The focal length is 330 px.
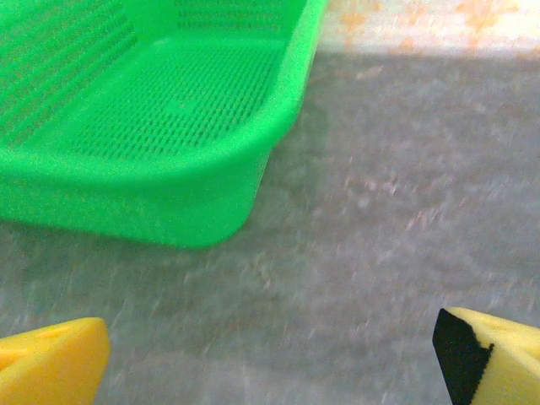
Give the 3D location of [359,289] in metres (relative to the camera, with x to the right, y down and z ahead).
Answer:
(0.052, 0.048, 0.183)

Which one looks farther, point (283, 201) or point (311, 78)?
point (311, 78)

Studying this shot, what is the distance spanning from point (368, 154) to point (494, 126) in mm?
113

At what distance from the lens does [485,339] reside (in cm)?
7.3

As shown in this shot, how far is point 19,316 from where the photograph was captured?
0.610 ft

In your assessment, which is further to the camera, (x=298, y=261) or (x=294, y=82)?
(x=298, y=261)

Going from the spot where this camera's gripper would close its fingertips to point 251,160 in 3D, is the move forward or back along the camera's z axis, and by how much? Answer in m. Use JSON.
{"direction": "forward", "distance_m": 0.035}

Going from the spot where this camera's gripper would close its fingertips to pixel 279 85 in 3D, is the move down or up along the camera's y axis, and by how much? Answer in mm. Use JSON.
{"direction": "up", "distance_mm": 87}

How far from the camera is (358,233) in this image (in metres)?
0.21

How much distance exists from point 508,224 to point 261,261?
156mm

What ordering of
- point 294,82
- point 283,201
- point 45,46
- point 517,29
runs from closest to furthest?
point 294,82, point 283,201, point 45,46, point 517,29

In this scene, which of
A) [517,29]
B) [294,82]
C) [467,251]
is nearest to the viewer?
[294,82]

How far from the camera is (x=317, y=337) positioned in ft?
0.55

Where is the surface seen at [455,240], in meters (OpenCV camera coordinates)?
(0.115, 0.023, 0.200)

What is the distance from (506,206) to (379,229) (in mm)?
87

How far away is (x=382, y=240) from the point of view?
0.20 m

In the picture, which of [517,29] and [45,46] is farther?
[517,29]

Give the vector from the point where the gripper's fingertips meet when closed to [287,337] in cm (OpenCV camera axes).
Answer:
(1.0, 3.3, 7.5)

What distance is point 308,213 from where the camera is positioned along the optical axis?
22.3cm

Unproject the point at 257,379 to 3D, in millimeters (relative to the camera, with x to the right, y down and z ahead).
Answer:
(-4, 83, 156)

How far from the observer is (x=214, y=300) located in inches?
7.28

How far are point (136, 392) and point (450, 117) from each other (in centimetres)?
30.4

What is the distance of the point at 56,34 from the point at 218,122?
17.2cm

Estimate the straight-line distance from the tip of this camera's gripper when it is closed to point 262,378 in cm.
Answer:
7.9

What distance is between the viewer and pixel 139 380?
0.16m

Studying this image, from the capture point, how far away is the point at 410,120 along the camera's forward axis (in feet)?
0.94

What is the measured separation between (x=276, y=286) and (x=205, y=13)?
365 mm
